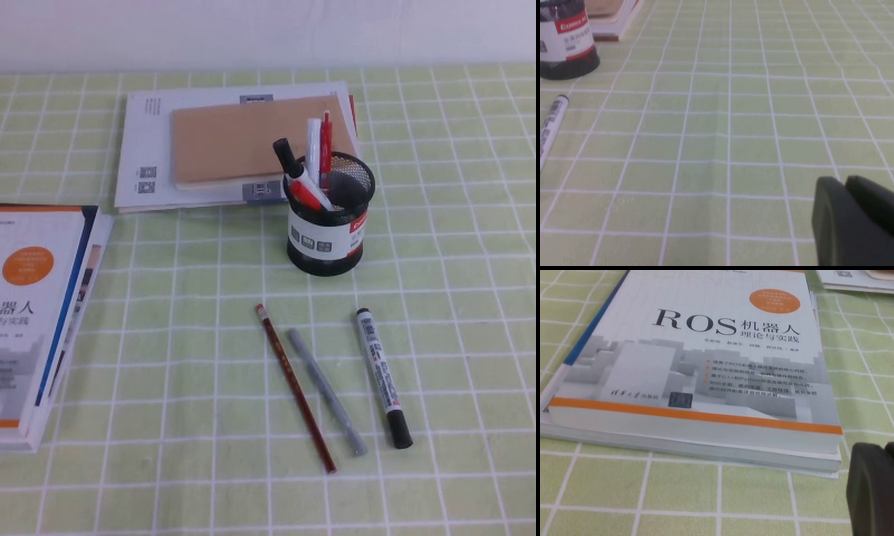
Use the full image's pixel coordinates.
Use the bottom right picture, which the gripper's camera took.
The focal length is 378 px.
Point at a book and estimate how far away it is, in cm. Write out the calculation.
Pixel: (696, 361)
Edge pixels: (578, 340), (828, 375)
Apparent span = √((828 - 578)² + (375 - 340)²) = 252 px
Actual span ≈ 20.4 cm
Distance from the camera = focal length × actual span / apparent span = 378 × 20.4 / 252 = 30.6 cm
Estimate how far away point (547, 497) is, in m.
0.239
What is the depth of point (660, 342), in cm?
31.0
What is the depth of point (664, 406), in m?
0.256
